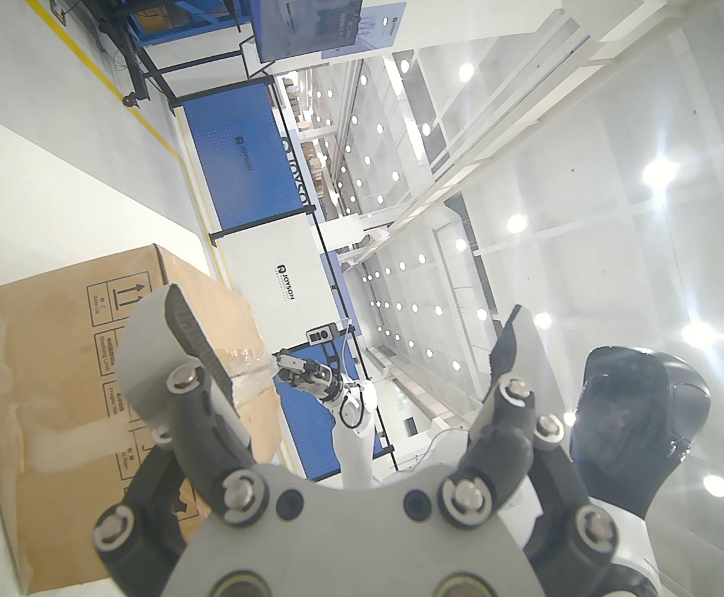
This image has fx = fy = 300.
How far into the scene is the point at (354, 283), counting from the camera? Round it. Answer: 8.0 metres.
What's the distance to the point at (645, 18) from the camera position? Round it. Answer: 2.0 metres.
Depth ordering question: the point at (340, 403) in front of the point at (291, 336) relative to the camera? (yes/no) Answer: Yes.
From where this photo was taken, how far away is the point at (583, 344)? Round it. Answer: 4.1 metres.
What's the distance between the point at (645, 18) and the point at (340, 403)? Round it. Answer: 3.6 metres.
